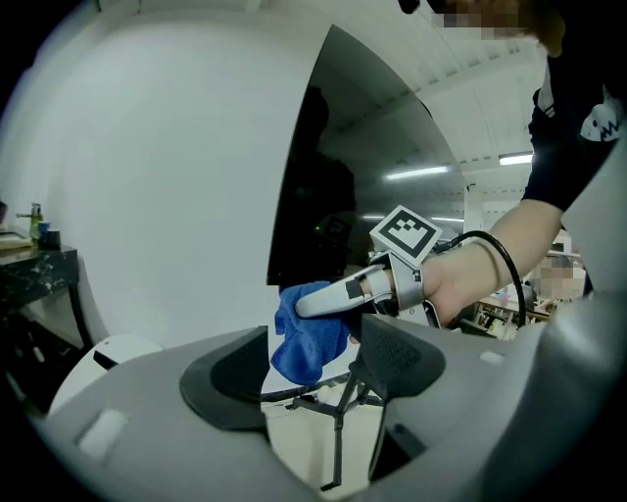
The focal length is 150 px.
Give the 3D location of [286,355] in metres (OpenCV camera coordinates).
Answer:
(-0.031, 0.110, 0.130)

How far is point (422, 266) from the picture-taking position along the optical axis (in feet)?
0.462

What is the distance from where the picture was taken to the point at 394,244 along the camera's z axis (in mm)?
157

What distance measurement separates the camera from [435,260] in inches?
5.63

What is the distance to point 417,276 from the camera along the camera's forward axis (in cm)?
13.8

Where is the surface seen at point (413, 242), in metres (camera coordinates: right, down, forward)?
(0.112, -0.006, 0.152)

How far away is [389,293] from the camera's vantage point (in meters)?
0.150

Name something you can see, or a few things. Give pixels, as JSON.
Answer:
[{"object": "cloth", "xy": [309, 338]}]

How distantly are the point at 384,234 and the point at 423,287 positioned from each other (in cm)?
7.5

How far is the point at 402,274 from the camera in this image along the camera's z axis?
0.470 feet

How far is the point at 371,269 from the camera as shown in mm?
160

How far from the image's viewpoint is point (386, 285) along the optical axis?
15.0 cm

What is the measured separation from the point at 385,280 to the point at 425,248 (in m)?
0.059
